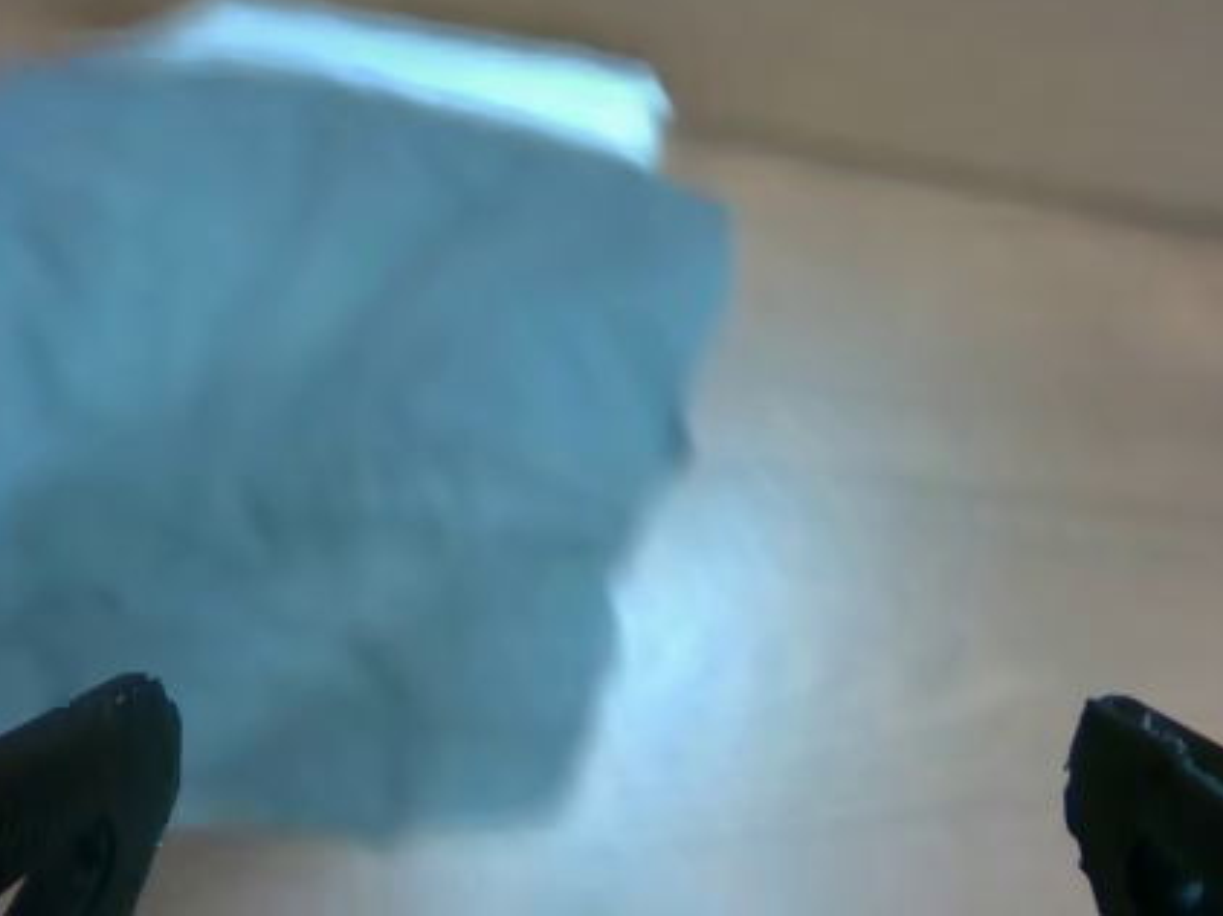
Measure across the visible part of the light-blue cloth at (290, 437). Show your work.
Physical span ≈ 25.1 cm
Edge pixels: (231, 821), (344, 87)
Span in pixels = √((344 - 231)² + (821 - 87)²) = 743 px
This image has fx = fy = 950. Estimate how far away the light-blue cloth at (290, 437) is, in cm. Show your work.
Depth = focal length × physical span / span in pixels = 950 × 25.1 / 743 = 32.1 cm
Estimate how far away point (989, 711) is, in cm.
43.8
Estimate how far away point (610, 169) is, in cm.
34.7
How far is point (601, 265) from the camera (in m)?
0.33
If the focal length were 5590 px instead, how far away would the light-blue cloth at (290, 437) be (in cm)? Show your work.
Depth = focal length × physical span / span in pixels = 5590 × 25.1 / 743 = 188.8 cm
